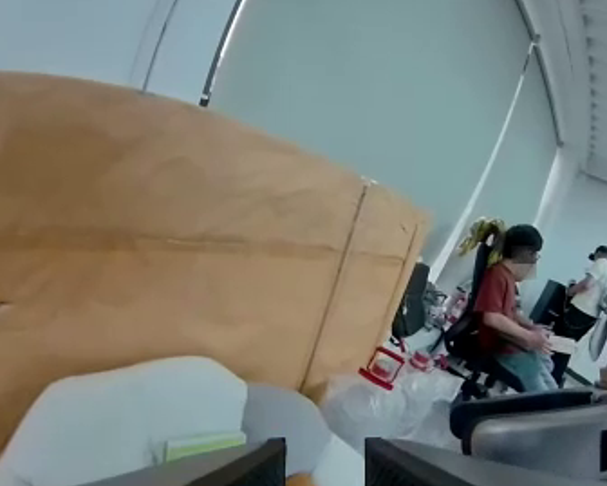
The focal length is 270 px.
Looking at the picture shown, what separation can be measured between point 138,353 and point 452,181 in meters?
1.529

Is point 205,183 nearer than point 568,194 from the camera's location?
Yes

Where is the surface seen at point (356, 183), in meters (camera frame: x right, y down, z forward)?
(0.131, -0.152, 0.687)

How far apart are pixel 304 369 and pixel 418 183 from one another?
94.0 centimetres

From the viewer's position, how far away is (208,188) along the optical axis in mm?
478

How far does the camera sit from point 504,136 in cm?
157.5

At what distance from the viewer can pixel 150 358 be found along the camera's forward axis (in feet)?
1.610

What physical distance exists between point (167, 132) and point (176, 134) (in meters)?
0.015

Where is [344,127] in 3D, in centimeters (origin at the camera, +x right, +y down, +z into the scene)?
(12.5, -37.5, 87.4)

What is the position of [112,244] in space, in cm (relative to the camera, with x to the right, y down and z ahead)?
(-31.0, -0.9, 40.8)

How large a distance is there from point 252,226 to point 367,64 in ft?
2.264

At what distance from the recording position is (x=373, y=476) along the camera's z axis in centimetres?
7.6

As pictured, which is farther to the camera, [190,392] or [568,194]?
[568,194]

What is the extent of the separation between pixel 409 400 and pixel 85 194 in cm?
103.3

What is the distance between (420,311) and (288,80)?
3.989ft

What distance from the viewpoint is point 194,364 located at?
496mm

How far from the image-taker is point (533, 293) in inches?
114.64

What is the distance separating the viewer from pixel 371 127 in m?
0.937

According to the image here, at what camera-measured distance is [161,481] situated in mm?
53

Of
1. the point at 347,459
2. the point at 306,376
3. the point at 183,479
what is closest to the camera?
the point at 183,479

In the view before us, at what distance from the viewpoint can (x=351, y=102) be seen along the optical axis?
85.5 cm

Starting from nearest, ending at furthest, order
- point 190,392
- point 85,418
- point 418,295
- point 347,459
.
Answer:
point 85,418, point 190,392, point 347,459, point 418,295
